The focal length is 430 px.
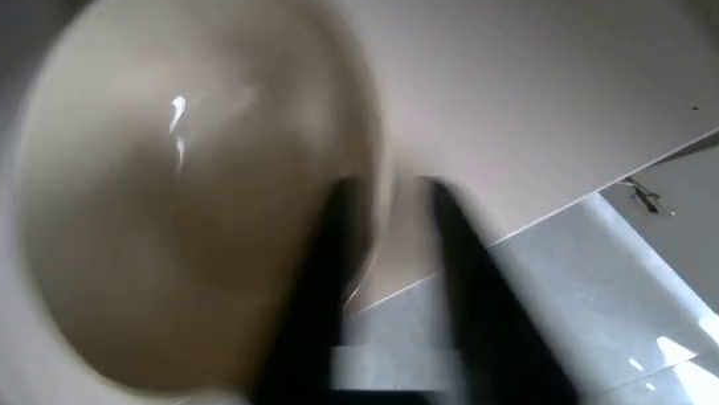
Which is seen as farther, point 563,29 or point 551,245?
point 551,245

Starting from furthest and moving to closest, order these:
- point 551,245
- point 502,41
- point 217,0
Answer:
point 551,245
point 502,41
point 217,0

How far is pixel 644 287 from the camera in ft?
1.701

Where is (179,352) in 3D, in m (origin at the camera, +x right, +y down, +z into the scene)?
(-0.063, 0.053, 0.151)

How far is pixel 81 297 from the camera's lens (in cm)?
15.0

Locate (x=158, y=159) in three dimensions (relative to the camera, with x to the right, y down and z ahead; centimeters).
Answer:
(-7.8, -1.7, 16.7)

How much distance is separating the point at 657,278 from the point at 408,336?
31.6cm

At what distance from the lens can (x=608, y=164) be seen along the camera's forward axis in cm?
17.3

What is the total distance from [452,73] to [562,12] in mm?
51

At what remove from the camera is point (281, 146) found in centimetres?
16.3

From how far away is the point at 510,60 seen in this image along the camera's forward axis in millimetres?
188

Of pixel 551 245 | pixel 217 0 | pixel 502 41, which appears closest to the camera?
pixel 217 0

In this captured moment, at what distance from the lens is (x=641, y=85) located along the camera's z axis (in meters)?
0.170

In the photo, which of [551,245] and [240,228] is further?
[551,245]

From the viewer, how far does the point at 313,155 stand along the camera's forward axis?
0.519 feet

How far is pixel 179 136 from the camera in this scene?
0.551 feet

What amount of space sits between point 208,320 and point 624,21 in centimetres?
20.0

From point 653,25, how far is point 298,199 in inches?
6.10

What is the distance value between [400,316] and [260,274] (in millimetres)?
472

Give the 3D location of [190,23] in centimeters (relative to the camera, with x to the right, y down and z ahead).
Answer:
(-5.9, -6.2, 14.8)

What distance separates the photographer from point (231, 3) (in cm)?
14.4

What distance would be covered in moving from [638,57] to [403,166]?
104 mm
